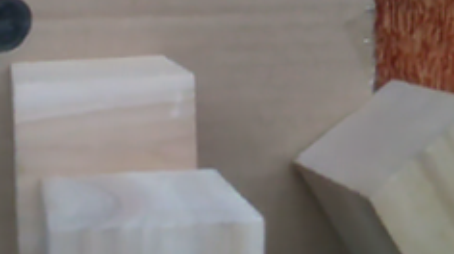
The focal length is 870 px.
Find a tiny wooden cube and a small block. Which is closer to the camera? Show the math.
Tiny wooden cube: at (410, 172), depth ≈ 31.6 cm
Small block: at (154, 233), depth ≈ 23.5 cm
Compare the depths: 23.5 < 31.6
Closer: small block
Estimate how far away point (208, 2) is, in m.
0.355
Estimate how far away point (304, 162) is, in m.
0.360
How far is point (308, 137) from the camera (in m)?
0.371
